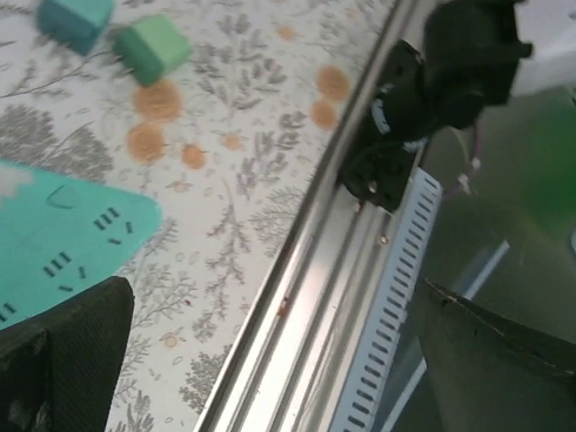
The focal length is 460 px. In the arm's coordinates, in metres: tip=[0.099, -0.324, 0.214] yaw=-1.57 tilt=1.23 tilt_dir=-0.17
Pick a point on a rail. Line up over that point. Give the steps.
Rail: at (295, 289)
Where the gripper would land: (154, 338)
Offset right in the image: about 0.114 m
Offset up in the image: about 0.045 m
Image right, in the arm's axes = (cos(yaw), sin(yaw)) = (cos(-1.57), sin(-1.57)) = (0.001, -1.000)
Image up, in the arm's axes = (-sin(yaw), cos(yaw)) = (1.000, 0.001)
Move = offset right * image right + offset up * image up = 0.114 * (0.001, -1.000) + 0.045 * (1.000, 0.001) = (0.045, -0.114) m
Goal = tip + move = (0.099, -0.324) + (0.045, -0.114) = (0.144, -0.438) m
Length of the move = sqrt(0.045^2 + (-0.114)^2) = 0.123 m
Lined up before moving (within 0.02 m)? 0.123 >= 0.02, so no
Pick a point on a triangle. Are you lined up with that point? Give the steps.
Triangle: at (25, 242)
Where the gripper would land: (154, 338)
Offset right in the image: about -0.088 m
Offset up in the image: about 0.049 m
Image right, in the arm's axes = (cos(yaw), sin(yaw)) = (cos(-1.57), sin(-1.57)) = (0.001, -1.000)
Image up, in the arm's axes = (-sin(yaw), cos(yaw)) = (1.000, 0.001)
Move = offset right * image right + offset up * image up = -0.088 * (0.001, -1.000) + 0.049 * (1.000, 0.001) = (0.049, 0.088) m
Goal = tip + move = (0.099, -0.324) + (0.049, 0.088) = (0.148, -0.236) m
Length of the move = sqrt(0.049^2 + 0.088^2) = 0.101 m
Lined up (within 0.02 m)? 0.101 >= 0.02, so no
